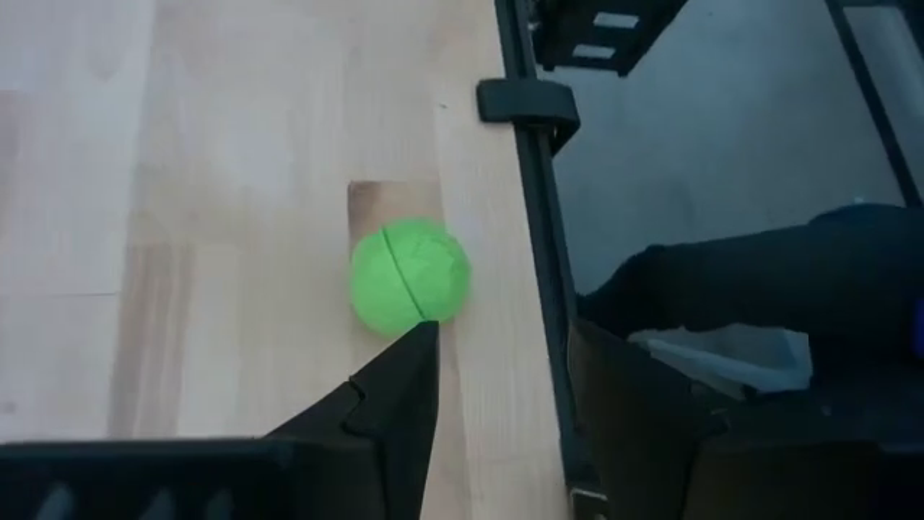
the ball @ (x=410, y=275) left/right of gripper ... left
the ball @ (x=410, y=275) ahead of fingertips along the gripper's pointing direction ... 74 millimetres
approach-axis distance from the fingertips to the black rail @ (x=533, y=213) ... 149 millimetres
